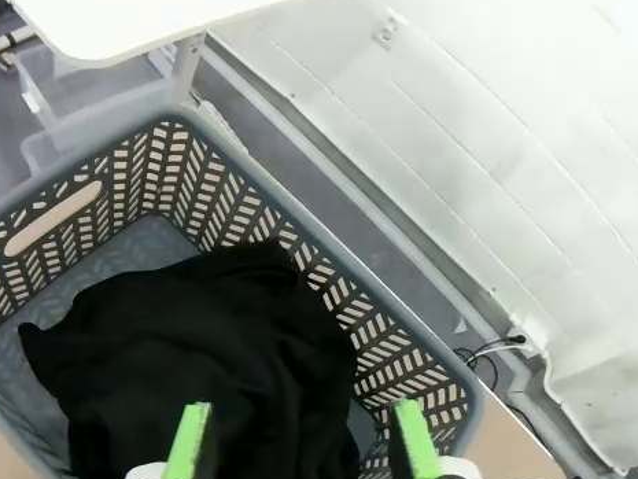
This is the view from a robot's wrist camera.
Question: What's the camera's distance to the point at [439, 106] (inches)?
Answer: The point at [439, 106] sits about 56.5 inches away.

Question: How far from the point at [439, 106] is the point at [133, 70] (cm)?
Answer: About 110.1 centimetres apart.

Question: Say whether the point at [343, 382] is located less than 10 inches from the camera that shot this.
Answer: No

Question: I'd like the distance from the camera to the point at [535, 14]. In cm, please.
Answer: 111.1 centimetres or so.

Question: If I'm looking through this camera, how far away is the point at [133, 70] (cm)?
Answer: Maybe 168.7 centimetres.

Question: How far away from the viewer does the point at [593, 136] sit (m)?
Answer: Maybe 1.165 metres.

